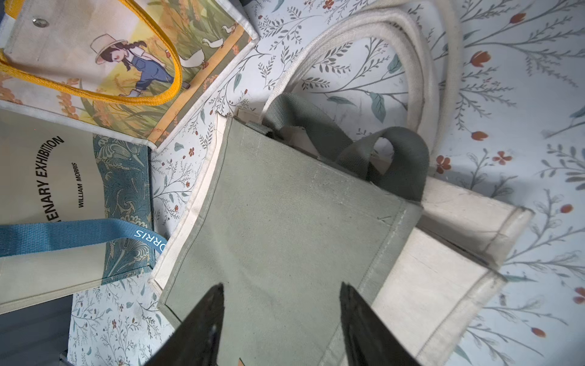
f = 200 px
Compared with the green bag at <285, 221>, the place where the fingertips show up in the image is lower.
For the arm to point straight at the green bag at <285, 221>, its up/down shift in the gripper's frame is 52 millimeters down.
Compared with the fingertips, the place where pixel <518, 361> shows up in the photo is lower.
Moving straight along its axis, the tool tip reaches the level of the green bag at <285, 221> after 121 millimeters.
